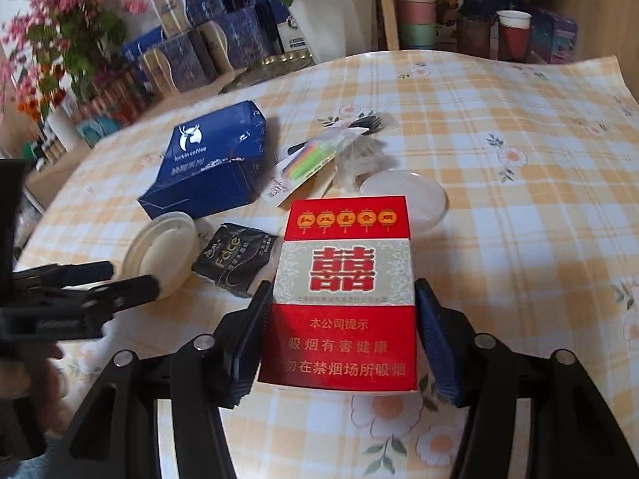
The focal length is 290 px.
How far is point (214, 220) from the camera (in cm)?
25.0
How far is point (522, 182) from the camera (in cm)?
21.5
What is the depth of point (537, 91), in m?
0.320
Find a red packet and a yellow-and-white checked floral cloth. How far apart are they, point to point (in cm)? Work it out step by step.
Red packet: at (342, 326), depth ≈ 9.5 cm
Yellow-and-white checked floral cloth: at (577, 237), depth ≈ 16.9 cm
Offset across the image ≈ 18.2 cm
Depth offset = 16.9 − 9.5 = 7.4 cm
Distance = √(offset across the image² + depth offset²) = √(18.2² + 7.4²) = 19.6 cm
